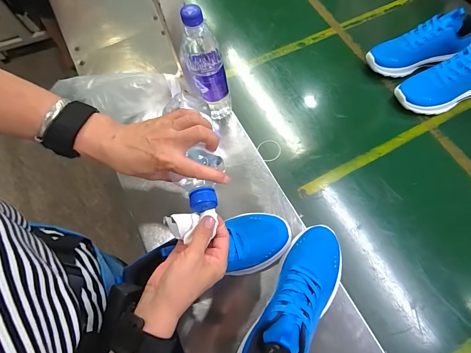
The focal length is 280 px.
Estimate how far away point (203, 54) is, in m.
0.481
